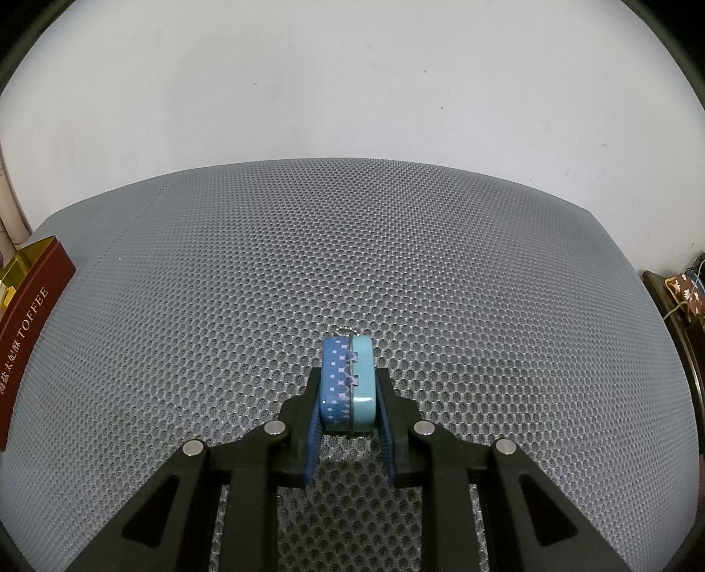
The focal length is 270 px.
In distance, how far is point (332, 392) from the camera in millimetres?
100

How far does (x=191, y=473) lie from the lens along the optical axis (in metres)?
0.05

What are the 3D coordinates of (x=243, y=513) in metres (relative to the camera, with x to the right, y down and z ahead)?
(-0.023, 0.047, 0.040)

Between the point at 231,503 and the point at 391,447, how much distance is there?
0.05m

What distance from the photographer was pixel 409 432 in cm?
7.5

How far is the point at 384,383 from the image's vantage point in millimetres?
105

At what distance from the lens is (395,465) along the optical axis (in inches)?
2.51

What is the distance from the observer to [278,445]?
6.8 centimetres

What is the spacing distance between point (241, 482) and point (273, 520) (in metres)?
0.01

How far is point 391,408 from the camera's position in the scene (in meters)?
0.09

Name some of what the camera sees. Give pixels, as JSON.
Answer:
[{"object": "small blue tin", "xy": [349, 383]}, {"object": "counter", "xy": [396, 246]}]

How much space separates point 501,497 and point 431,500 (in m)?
0.02

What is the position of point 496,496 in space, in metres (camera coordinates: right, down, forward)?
(0.039, 0.052, 0.046)

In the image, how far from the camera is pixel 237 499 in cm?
4.3

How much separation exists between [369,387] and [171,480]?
8.0 cm
